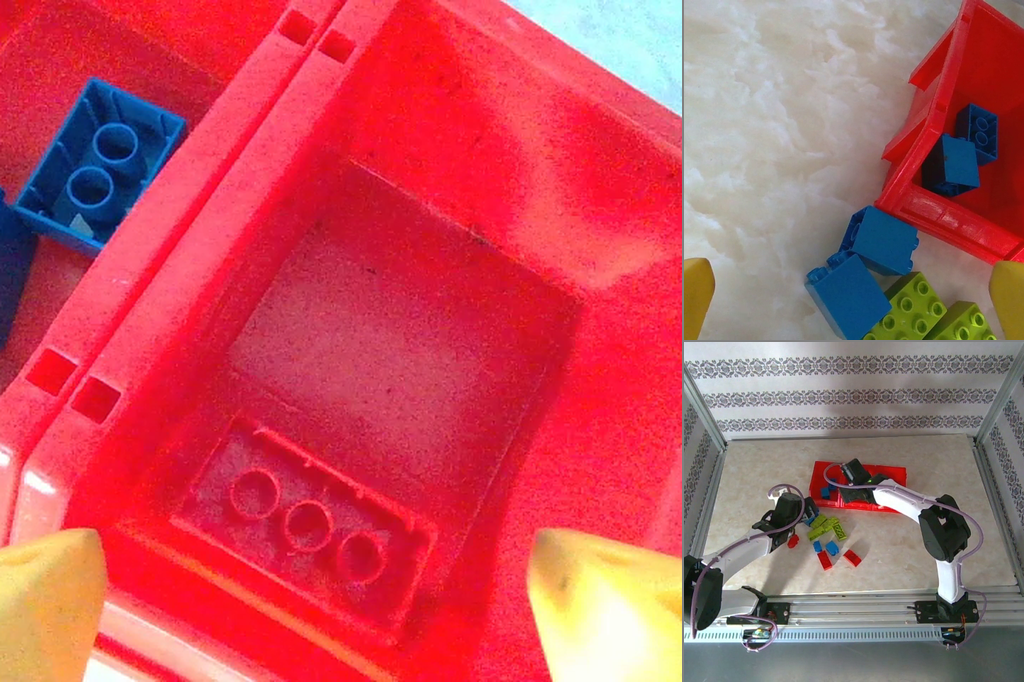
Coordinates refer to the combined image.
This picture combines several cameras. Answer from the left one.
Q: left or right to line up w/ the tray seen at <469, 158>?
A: right
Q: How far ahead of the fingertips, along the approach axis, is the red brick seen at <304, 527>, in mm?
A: 63
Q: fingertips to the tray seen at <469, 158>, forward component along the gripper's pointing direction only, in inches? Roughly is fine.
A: 4
